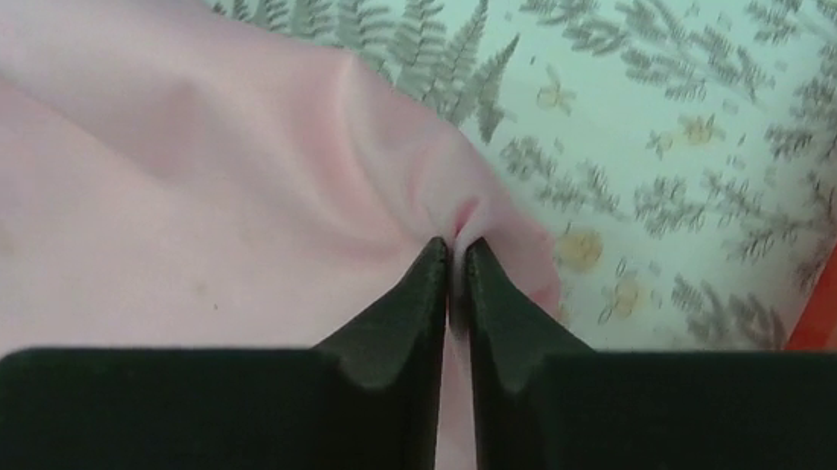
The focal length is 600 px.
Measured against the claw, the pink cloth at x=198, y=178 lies left.
